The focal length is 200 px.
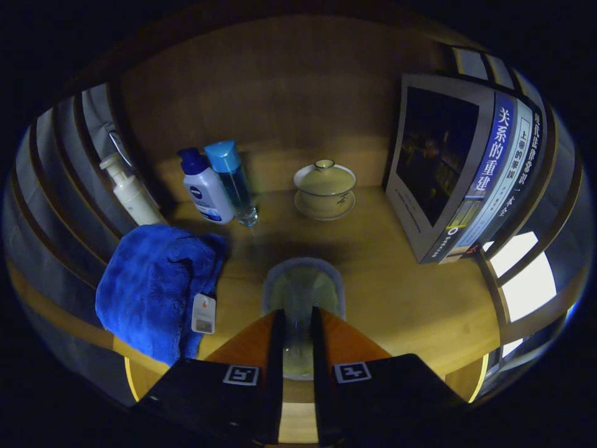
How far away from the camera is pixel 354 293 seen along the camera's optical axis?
21.2 centimetres

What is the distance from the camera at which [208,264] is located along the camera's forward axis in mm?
204

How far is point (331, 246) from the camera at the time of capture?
0.267m

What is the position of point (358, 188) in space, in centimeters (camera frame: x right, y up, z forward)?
(11.0, 7.6, 35.8)

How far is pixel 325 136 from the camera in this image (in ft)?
0.936

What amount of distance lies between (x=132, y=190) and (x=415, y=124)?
40.7 centimetres

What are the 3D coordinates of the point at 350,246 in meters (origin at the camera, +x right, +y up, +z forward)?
(0.069, -0.033, 0.264)

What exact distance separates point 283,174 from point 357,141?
141mm

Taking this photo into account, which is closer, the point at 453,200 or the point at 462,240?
the point at 453,200

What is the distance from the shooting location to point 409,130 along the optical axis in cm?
21.3

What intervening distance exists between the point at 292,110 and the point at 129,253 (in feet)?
1.039

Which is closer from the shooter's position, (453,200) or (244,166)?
(453,200)

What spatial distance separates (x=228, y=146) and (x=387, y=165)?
10.30 inches

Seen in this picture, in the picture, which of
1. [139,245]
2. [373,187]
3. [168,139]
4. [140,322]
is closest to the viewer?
[140,322]

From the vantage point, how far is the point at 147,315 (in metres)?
0.137

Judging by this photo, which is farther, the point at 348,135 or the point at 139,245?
the point at 348,135

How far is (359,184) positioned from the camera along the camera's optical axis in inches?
14.12

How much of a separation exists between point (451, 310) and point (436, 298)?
0.028 m

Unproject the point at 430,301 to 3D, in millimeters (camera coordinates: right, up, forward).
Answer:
(156, -102, 186)

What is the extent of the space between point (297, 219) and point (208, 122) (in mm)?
229

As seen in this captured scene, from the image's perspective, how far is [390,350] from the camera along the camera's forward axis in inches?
6.08

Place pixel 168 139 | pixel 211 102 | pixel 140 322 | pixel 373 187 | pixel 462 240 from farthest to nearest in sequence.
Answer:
pixel 373 187
pixel 168 139
pixel 211 102
pixel 462 240
pixel 140 322

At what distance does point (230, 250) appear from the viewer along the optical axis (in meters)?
0.276
